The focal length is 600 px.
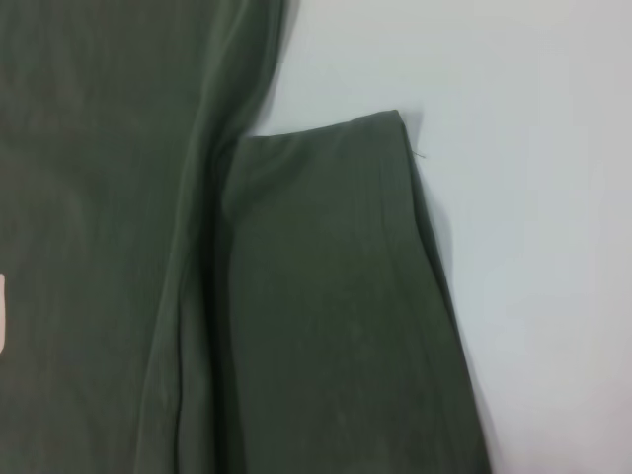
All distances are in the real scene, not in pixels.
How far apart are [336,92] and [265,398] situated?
5.65 inches

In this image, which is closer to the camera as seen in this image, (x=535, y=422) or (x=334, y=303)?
(x=535, y=422)

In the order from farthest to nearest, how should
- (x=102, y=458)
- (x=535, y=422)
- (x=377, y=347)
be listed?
(x=102, y=458)
(x=377, y=347)
(x=535, y=422)

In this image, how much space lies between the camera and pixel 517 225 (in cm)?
23.3

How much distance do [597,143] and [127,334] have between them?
22.4cm

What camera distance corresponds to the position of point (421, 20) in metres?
0.275

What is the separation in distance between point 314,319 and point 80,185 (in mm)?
165

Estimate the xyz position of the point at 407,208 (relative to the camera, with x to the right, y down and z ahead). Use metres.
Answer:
(0.035, -0.013, 0.248)

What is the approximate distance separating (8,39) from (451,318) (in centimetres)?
34.4

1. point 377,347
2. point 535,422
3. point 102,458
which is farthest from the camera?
point 102,458

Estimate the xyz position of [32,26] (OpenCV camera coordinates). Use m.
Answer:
(-0.187, -0.138, 0.390)

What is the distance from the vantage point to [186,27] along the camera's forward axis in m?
0.332

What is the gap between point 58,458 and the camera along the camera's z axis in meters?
0.290

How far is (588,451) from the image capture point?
204 mm

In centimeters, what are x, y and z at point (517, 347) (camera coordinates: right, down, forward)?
(7.2, 4.0, 22.1)

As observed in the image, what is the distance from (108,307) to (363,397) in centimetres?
14.2

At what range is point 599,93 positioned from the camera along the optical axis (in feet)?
0.769

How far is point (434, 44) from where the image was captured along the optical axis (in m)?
0.269

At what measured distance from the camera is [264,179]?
0.282m

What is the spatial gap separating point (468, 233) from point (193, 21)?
0.197 m

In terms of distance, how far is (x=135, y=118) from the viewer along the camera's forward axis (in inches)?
12.99

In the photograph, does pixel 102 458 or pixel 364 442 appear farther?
pixel 102 458

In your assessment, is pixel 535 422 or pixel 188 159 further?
pixel 188 159
